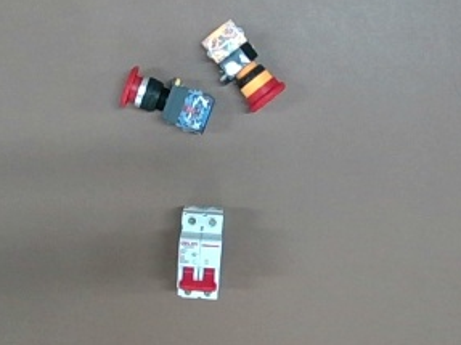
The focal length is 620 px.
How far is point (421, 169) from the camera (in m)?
0.576
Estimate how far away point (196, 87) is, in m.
0.561
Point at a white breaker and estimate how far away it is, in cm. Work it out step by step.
Position in the image: (198, 280)
Endpoints: (197, 297), (201, 207)
Span in the image = √((201 - 197)² + (297 - 207)²) = 90 px
Actual span ≈ 7.7 cm
Distance from the camera = focal length × actual span / span in the image = 620 × 7.7 / 90 = 53.0 cm
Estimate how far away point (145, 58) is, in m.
0.557
